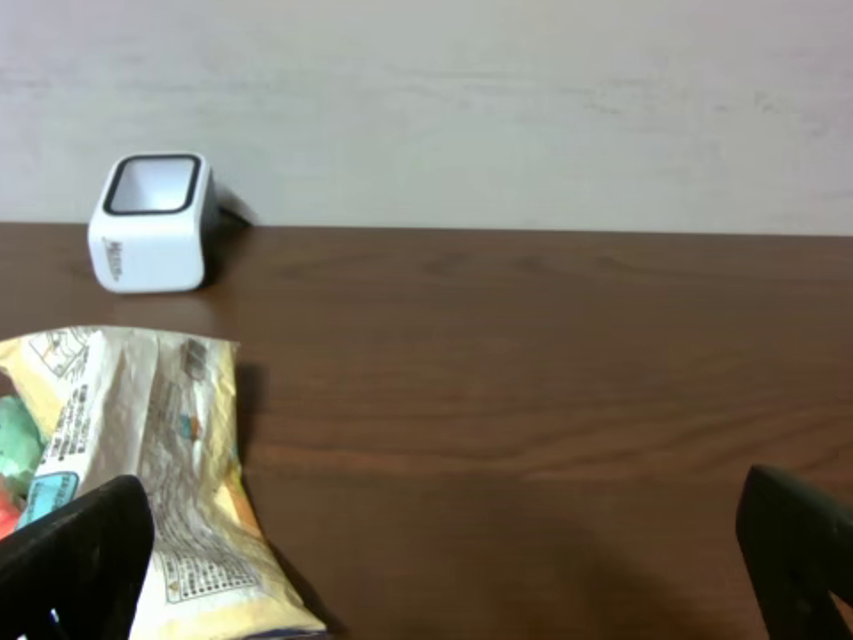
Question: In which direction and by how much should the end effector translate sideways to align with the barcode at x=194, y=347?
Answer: left: 13.7 cm

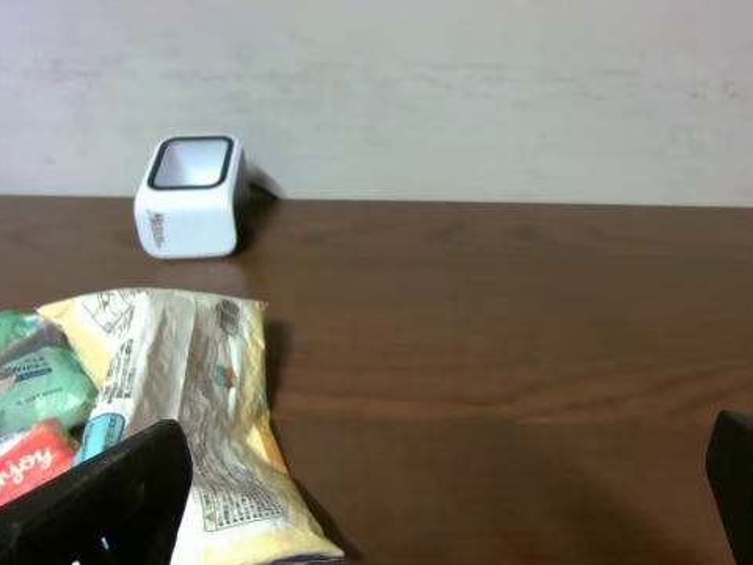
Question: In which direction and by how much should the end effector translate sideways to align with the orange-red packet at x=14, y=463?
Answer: left: 19.8 cm

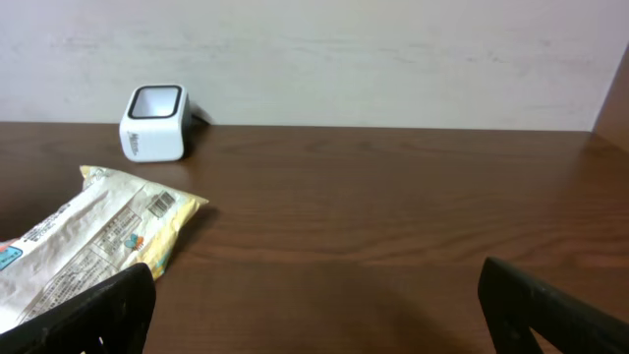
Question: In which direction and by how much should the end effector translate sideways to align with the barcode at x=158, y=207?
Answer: left: 14.0 cm

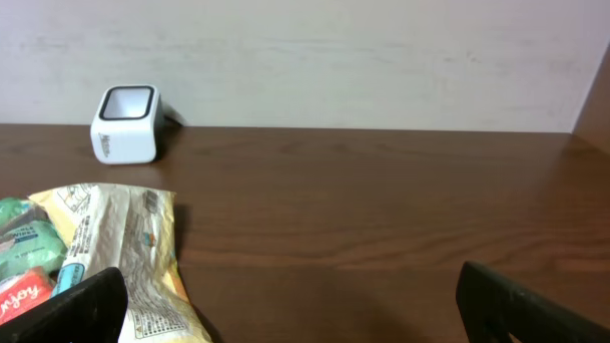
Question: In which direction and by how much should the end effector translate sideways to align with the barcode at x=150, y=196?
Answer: left: 13.7 cm

